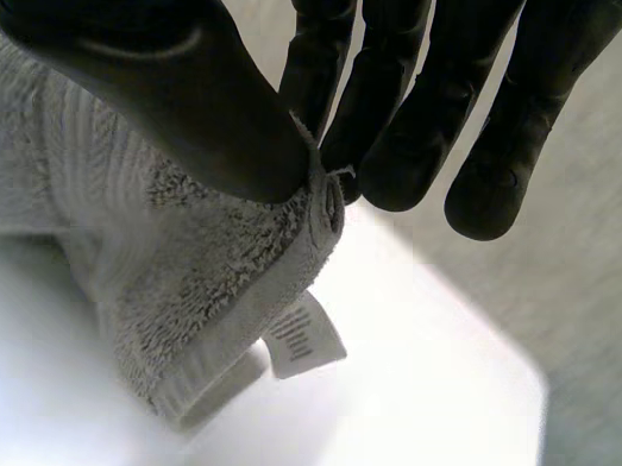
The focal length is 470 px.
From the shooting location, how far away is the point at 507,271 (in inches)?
28.14

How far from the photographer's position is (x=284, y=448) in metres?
0.38

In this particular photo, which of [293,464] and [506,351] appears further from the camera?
[506,351]

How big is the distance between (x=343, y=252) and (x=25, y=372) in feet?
1.32

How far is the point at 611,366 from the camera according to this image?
2.198 ft

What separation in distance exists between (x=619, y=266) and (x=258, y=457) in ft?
1.83

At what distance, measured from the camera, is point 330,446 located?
404 mm

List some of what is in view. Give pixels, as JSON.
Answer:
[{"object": "small white label", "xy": [305, 340]}]

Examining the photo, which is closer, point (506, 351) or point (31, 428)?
point (31, 428)

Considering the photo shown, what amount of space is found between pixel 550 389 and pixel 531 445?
0.19 m

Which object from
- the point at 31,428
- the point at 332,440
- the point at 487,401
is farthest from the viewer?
the point at 487,401

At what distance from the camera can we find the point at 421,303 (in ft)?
2.16

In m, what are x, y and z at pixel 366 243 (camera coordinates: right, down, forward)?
(0.084, 0.015, 0.701)

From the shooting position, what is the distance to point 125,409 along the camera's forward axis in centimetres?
33.5

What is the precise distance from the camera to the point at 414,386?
0.52 meters

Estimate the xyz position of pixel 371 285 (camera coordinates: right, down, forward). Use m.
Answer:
(0.081, 0.070, 0.620)

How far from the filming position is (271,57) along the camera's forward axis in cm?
81.8

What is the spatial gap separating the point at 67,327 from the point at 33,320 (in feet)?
0.07
